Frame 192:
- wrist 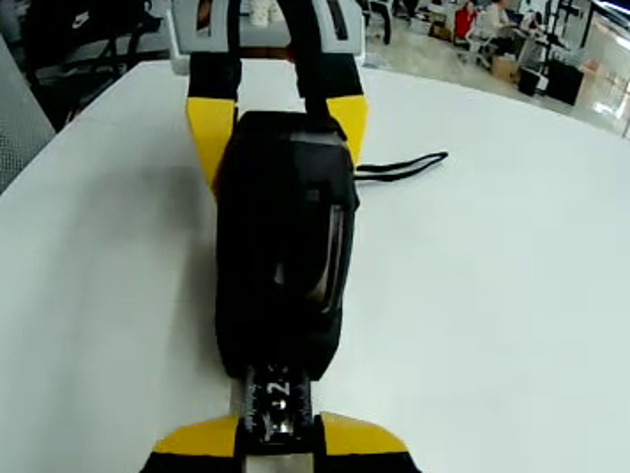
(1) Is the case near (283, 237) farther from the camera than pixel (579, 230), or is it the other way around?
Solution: Pixel (579, 230)
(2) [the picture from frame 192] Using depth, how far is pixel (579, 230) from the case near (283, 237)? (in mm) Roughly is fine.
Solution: About 278 millimeters
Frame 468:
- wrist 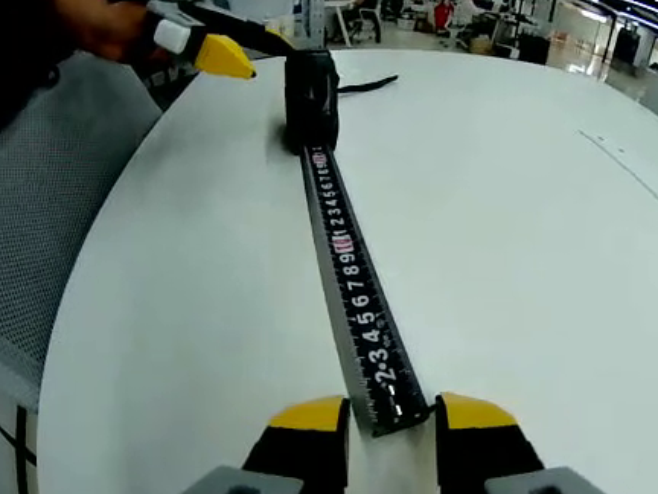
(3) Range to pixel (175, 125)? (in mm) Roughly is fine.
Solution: About 368 millimeters
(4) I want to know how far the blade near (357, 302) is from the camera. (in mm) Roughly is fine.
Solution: About 151 millimeters
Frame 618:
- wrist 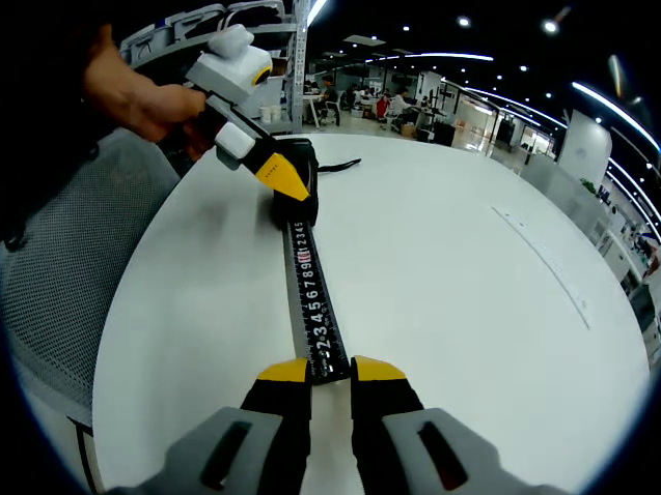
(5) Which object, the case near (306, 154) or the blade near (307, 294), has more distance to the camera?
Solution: The case
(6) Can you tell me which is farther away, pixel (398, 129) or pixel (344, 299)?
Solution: Pixel (398, 129)
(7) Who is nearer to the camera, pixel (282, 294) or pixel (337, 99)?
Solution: Pixel (282, 294)
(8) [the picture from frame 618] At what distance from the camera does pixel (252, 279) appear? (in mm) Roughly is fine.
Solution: About 179 millimeters
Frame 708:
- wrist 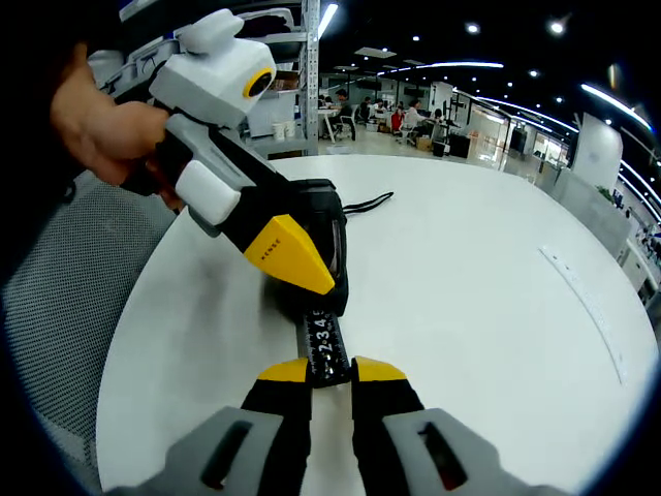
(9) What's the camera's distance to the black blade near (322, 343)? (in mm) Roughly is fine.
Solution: About 120 millimeters
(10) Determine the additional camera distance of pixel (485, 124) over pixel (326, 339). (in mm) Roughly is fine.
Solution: About 3516 millimeters
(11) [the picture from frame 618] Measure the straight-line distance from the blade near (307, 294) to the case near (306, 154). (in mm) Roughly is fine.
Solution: About 140 millimeters
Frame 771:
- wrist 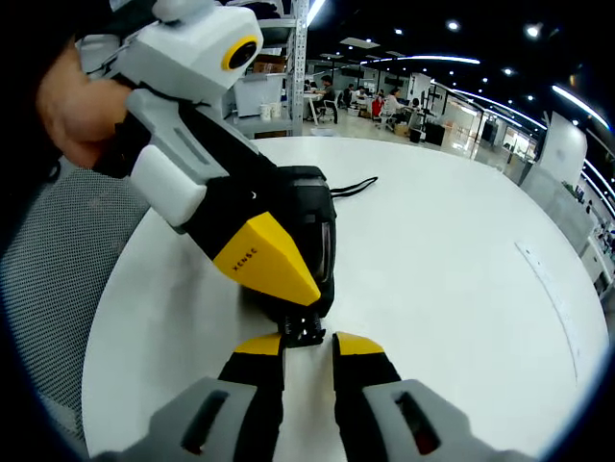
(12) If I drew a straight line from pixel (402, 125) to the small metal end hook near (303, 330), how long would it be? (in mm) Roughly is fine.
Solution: About 4599 millimeters
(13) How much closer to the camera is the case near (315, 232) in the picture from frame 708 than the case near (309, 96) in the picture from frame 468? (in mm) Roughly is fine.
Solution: 115 millimeters
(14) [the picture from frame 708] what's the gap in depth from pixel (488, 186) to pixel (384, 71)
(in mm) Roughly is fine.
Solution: About 3805 millimeters
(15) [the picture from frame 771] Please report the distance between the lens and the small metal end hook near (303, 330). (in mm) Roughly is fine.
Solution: About 118 millimeters
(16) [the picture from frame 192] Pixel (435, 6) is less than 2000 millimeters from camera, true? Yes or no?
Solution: No
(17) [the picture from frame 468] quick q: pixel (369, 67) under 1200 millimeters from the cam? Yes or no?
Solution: Yes
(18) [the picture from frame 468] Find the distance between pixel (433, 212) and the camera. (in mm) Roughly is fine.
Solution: About 213 millimeters
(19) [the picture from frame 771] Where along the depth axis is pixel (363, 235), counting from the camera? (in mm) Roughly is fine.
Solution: About 205 millimeters
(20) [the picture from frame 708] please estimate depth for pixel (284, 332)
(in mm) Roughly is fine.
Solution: About 151 millimeters
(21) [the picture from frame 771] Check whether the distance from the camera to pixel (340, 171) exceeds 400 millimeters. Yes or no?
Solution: No
